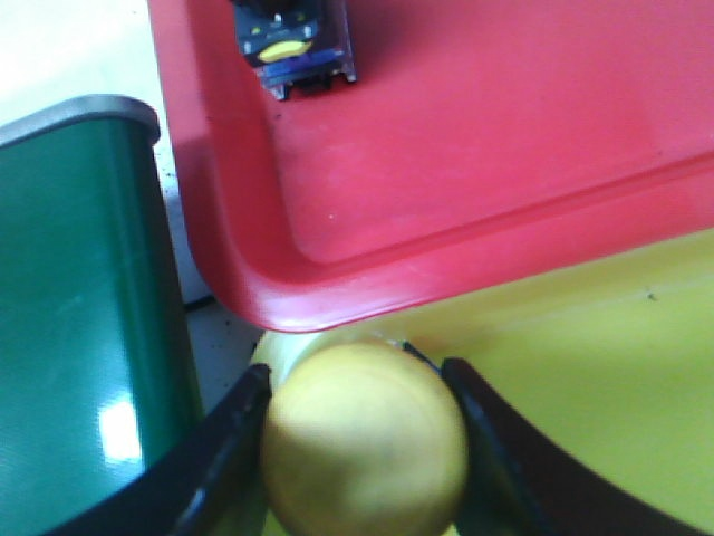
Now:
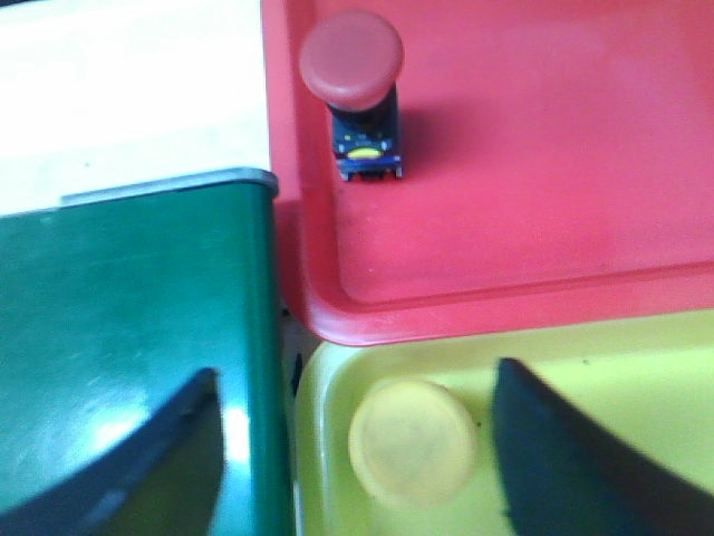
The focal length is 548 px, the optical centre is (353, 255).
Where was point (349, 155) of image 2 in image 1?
[264, 57]
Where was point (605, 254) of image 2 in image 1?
[658, 137]
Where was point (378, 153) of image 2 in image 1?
[303, 46]
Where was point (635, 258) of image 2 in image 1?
[704, 136]
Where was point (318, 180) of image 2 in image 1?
[239, 104]
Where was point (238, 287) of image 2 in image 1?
[102, 280]
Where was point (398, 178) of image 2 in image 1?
[352, 82]
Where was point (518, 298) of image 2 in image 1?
[538, 224]
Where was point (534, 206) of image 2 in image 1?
[547, 86]
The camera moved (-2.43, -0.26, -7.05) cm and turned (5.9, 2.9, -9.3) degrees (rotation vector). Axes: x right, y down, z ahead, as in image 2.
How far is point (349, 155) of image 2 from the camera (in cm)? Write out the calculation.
Same point in image 1: (264, 57)
Lens distortion: small
Corrected for the turn = (264, 57) rotated by (-5.9, -2.9, 9.3) degrees = (267, 104)
Disparity in x = 267 - 349 = -82 px
Pixels from centre = 267 - 353 = -86 px
Depth = (focal length * move right - pixels from centre * move ahead) / disparity = (548 * (-2.43) - (-86) * (-7.05)) / (-82) = (-1331.64 - 606.3) / (-82) = -1937.94 / (-82) = 23.6 cm
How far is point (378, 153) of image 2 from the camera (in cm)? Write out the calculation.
Same point in image 1: (303, 46)
Lens distortion: small
Corrected for the turn = (303, 46) rotated by (-5.9, -2.9, 9.3) degrees = (306, 100)
Disparity in x = 306 - 378 = -72 px
Pixels from centre = 306 - 353 = -47 px
Depth = (focal length * move right - pixels from centre * move ahead) / disparity = (548 * (-2.43) - (-47) * (-7.05)) / (-72) = (-1331.64 - 331.35) / (-72) = -1662.99 / (-72) = 23.1 cm
